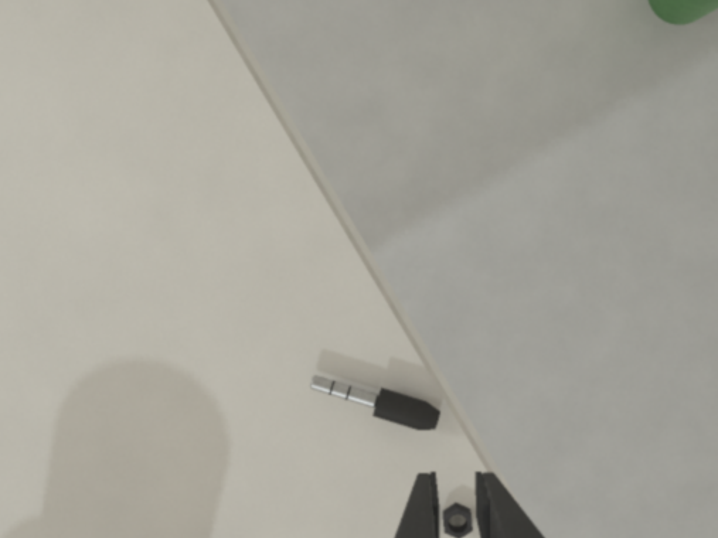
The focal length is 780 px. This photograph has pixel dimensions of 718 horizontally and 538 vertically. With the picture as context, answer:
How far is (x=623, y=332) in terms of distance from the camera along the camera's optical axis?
1086 mm

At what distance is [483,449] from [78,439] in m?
0.186

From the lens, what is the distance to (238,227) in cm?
34.4

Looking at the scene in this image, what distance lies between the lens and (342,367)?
0.348 metres

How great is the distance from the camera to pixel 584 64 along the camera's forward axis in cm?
104.6

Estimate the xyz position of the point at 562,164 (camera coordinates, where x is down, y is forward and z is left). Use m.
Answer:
(-0.143, 1.065, -0.280)

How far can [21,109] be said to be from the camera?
0.345 m

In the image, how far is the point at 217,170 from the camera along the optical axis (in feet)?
1.120

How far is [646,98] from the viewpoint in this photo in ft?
3.426

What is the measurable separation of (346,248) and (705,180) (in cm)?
86.4

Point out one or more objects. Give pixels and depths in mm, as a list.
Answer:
- plug [384, 404]: 335 mm
- nut [458, 511]: 344 mm

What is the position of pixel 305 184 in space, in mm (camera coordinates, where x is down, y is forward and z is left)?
(-36, 339, 23)

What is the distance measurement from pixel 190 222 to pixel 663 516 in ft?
3.277

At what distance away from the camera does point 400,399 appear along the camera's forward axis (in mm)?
336

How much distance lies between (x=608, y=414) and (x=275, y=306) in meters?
0.872
